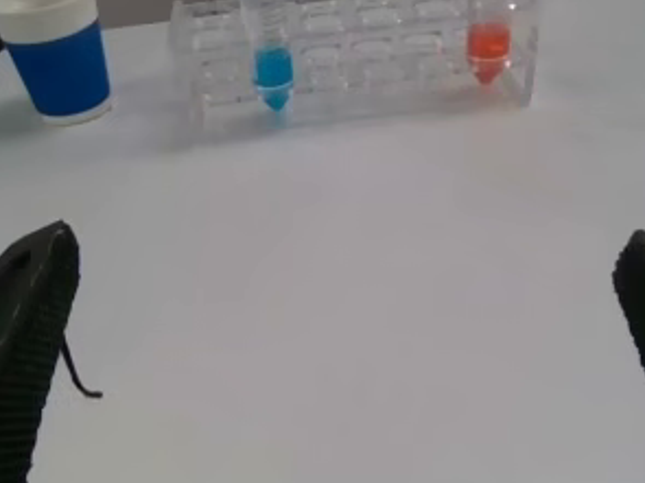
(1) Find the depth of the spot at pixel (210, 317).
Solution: 353mm
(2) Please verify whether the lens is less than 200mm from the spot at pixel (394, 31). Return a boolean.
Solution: False
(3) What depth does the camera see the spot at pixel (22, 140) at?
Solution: 517mm
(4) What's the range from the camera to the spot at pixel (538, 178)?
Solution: 424mm
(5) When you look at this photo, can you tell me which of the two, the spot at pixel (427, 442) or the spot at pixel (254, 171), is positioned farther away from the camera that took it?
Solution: The spot at pixel (254, 171)
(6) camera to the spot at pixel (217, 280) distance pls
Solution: 374mm
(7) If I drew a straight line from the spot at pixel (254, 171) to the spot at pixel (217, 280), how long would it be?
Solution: 105mm
